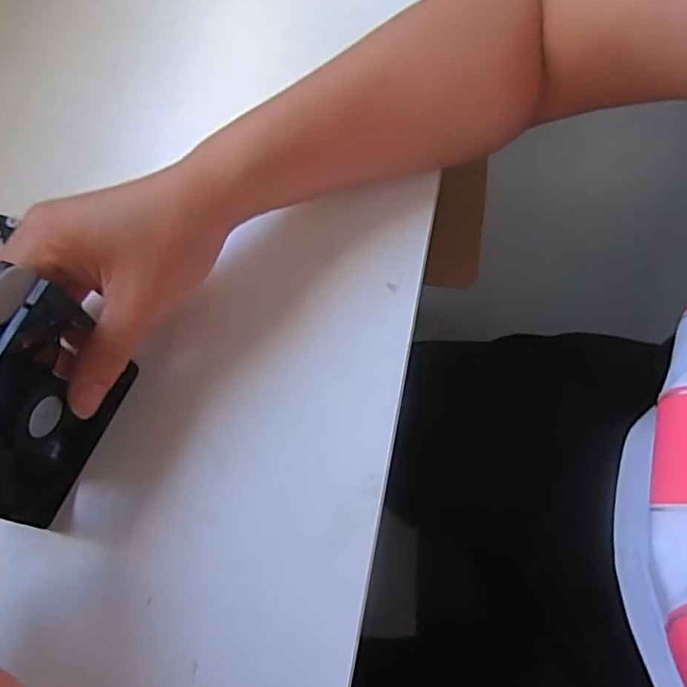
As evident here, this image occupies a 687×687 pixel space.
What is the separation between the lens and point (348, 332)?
315mm

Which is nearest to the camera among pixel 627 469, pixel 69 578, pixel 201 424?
pixel 69 578

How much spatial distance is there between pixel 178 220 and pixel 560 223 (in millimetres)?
532

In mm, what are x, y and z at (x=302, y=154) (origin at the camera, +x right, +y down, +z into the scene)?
(-19, -87, 279)

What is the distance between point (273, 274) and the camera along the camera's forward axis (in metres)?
0.322

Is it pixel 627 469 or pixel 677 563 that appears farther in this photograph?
pixel 627 469

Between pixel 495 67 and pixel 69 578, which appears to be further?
pixel 495 67

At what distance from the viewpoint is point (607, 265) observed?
689 millimetres

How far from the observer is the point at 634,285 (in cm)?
69.3

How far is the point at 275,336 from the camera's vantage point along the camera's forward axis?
311 mm

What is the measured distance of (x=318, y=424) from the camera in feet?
0.967

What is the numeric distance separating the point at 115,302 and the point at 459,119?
202 millimetres

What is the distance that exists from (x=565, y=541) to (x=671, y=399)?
20.7 cm

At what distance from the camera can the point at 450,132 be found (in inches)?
12.82

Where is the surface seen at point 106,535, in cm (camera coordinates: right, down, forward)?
(-11.4, 9.2, 26.7)

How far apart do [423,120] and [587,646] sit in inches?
14.06

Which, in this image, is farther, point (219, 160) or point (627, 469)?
point (627, 469)

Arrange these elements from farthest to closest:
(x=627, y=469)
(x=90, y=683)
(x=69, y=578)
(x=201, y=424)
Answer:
(x=627, y=469) > (x=201, y=424) > (x=69, y=578) > (x=90, y=683)

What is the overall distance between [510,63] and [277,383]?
8.02 inches

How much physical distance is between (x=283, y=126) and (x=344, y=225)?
0.069 metres

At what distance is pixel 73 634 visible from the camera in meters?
0.238

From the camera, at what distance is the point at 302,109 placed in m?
0.288

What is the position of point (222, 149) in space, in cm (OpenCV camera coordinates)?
(-5.5, -8.7, 27.1)
